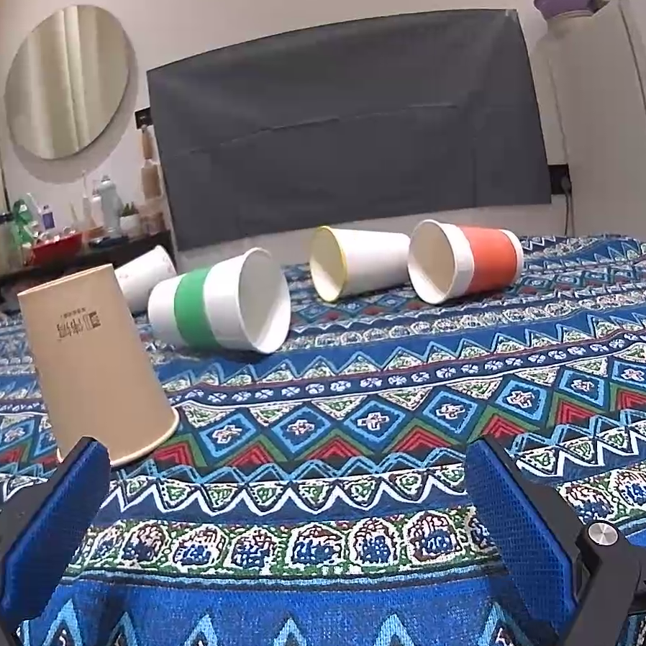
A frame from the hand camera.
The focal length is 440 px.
The green-banded cup at pixel x=221, y=308 is approximately 63 millimetres in width.
From the lens, the orange cup at pixel x=466, y=267 is about 332 millimetres away.
Between the orange cup at pixel x=466, y=267 and the yellow-rimmed cup at pixel x=355, y=270, the distance is 105 millimetres.
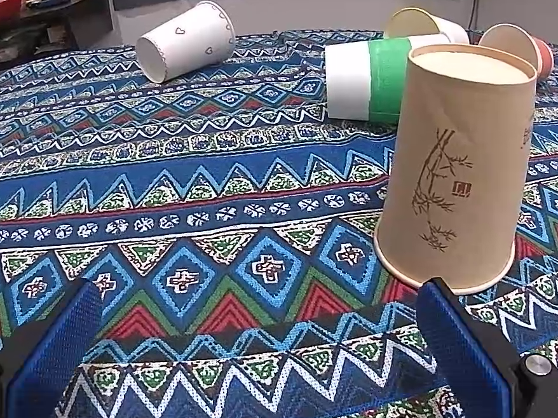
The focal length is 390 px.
From the lens, the tan paper cup at pixel x=455, y=170 is about 122 millimetres away.
Between the blue patterned cloth at pixel x=131, y=202 and the white heart-print cup at pixel x=188, y=47, the distance is 220 millimetres.
